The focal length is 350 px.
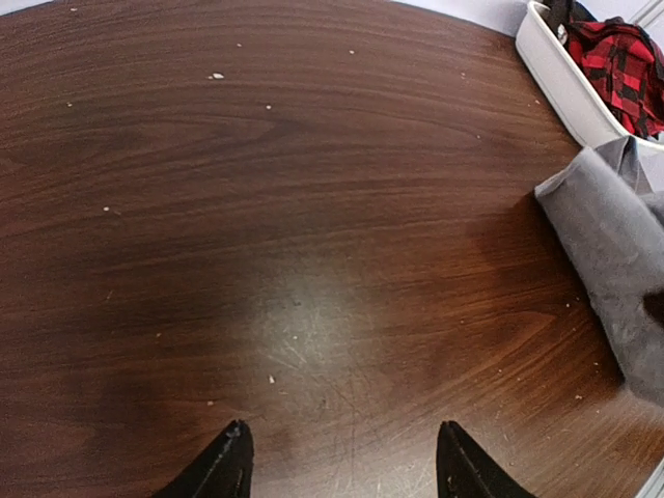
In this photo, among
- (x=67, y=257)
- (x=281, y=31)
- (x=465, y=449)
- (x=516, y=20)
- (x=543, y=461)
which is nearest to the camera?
(x=465, y=449)

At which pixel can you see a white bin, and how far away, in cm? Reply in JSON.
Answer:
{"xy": [560, 78], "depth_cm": 36.5}

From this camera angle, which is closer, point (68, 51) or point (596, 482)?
point (68, 51)

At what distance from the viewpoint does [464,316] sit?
0.248 m

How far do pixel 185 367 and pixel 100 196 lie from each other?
0.127 m

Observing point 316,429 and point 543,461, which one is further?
point 543,461

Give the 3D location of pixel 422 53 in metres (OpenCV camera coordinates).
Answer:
(0.094, -0.237, 0.346)

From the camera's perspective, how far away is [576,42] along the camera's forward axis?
1.252 feet

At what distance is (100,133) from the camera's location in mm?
205

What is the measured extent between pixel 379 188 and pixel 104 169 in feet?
0.666

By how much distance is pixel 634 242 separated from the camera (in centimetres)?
21.5

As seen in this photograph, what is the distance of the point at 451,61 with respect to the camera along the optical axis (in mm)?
361

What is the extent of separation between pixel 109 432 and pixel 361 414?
153 millimetres

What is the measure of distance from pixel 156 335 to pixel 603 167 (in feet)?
1.178

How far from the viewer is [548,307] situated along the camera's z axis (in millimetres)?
280

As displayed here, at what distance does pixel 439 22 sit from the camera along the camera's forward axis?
39.3cm

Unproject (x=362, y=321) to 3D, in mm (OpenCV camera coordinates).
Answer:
(14, 39, 223)

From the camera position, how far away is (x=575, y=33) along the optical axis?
1.238 ft
